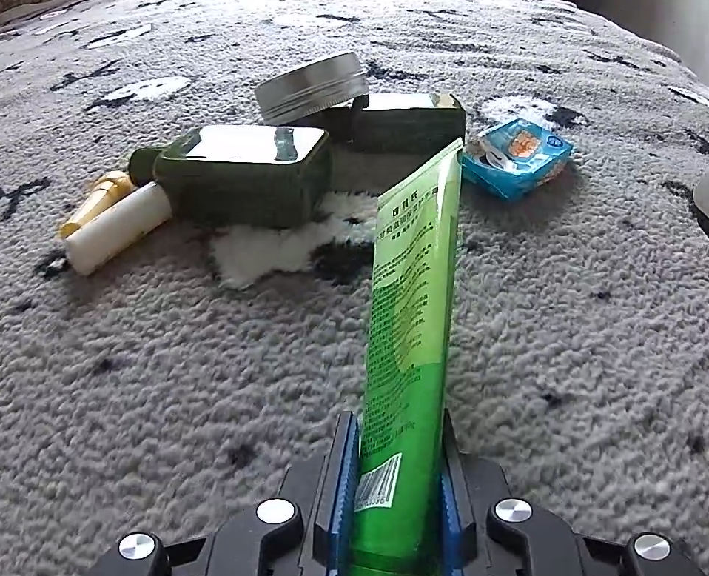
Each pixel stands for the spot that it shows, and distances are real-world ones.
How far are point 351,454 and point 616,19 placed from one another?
1899 millimetres

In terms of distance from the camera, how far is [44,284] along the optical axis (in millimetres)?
174

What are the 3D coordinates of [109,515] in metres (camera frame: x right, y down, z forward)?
(-0.075, 0.066, 0.110)

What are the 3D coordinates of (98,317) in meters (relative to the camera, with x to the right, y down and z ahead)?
(-0.103, 0.011, 0.162)

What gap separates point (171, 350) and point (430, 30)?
469 mm

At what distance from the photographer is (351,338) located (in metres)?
0.161

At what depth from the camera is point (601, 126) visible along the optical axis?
312 mm

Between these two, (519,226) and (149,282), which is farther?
(519,226)

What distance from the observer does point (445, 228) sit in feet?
0.374

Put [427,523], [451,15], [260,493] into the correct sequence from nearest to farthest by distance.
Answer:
[427,523]
[260,493]
[451,15]

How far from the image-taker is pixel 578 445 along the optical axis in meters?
0.128

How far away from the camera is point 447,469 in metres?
0.090

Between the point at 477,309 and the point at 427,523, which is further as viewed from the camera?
the point at 477,309

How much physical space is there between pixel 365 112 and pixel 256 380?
16.2 cm

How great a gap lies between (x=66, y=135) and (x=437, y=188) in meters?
0.306

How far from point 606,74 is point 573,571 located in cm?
52.4

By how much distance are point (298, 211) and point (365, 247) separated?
34 millimetres

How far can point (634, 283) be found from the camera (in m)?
0.184

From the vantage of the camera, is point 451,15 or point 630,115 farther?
point 451,15

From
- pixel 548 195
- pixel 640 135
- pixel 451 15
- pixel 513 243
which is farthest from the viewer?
pixel 451 15

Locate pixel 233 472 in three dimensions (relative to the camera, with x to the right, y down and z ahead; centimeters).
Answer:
(-3.7, 5.4, 12.3)

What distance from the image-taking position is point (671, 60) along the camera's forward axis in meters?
0.562

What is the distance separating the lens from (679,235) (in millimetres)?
211
